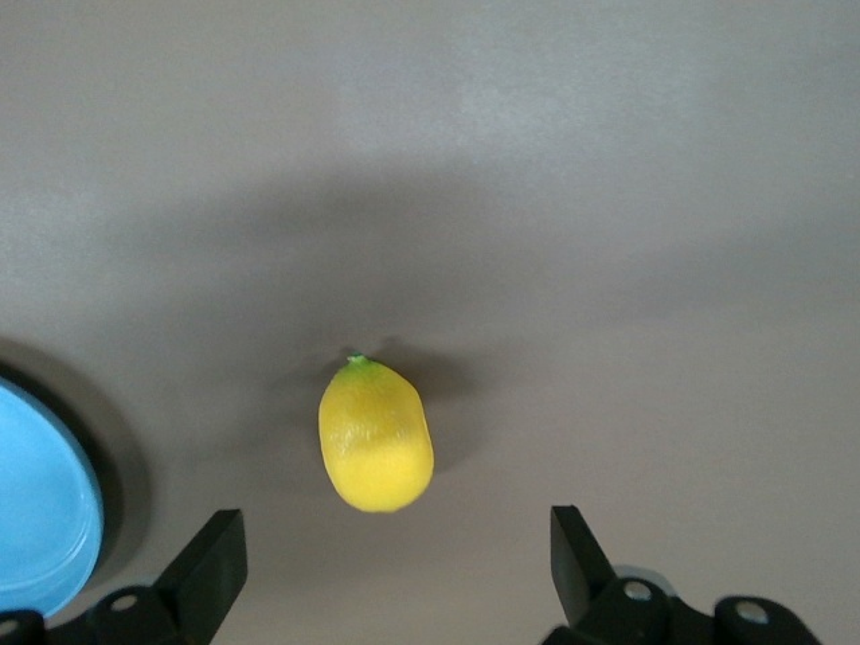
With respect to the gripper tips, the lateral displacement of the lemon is 1.8 cm to the left.
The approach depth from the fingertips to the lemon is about 10.2 cm.
